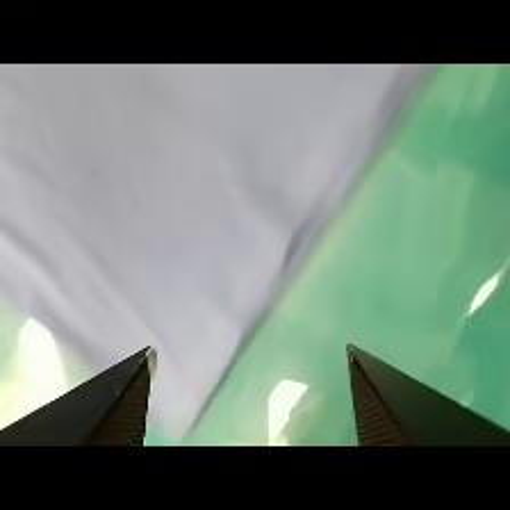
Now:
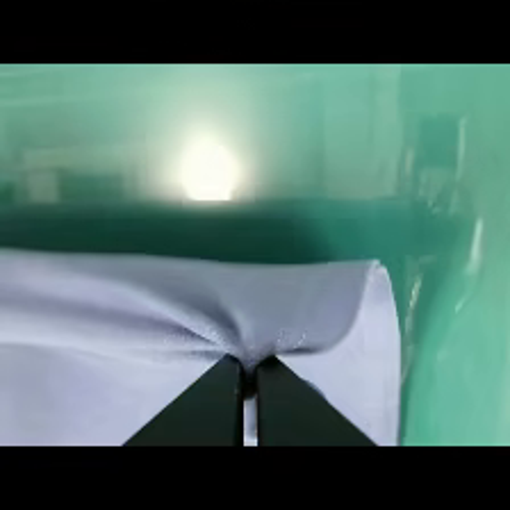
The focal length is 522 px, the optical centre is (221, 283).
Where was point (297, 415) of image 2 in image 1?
on the gripper
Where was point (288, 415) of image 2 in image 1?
on the gripper
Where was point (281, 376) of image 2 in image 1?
on the gripper
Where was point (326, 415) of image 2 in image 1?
on the gripper
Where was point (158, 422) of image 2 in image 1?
on the gripper
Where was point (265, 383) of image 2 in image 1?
on the gripper
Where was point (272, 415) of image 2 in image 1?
on the gripper
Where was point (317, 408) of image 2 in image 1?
on the gripper
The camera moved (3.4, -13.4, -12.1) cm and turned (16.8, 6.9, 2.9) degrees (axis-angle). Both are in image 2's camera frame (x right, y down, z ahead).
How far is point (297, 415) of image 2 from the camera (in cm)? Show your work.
Match in image 1: it moves with the camera, so can't triangulate
Depth ~ 11.8 cm
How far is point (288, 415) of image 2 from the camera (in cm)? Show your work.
Match in image 1: it moves with the camera, so can't triangulate
Depth ~ 11.9 cm
